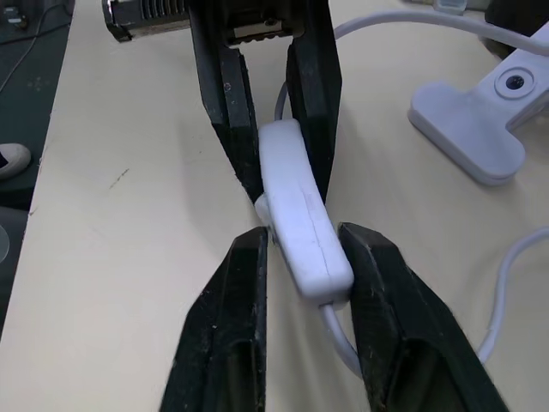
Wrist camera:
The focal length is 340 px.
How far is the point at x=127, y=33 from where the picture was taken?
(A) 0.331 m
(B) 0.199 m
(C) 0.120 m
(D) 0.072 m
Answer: C
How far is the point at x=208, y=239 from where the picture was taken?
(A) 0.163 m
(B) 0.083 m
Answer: A
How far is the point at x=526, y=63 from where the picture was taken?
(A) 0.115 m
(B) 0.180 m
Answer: B
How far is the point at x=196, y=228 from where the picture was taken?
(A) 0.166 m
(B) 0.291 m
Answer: A
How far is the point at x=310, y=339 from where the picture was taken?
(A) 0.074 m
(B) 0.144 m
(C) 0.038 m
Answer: B
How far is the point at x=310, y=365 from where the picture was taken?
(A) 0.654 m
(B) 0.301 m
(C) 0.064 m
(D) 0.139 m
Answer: D
